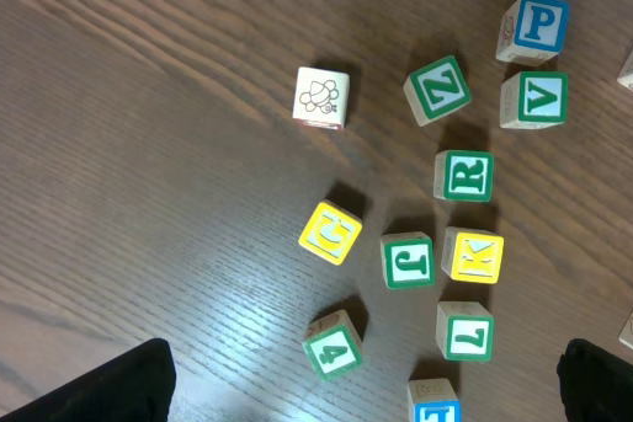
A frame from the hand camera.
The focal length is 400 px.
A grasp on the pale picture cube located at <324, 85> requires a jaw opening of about 3 centimetres.
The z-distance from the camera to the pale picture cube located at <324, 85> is 24 centimetres.
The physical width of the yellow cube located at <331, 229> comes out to 3 centimetres.
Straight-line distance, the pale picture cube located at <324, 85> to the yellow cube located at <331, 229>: 9 centimetres.
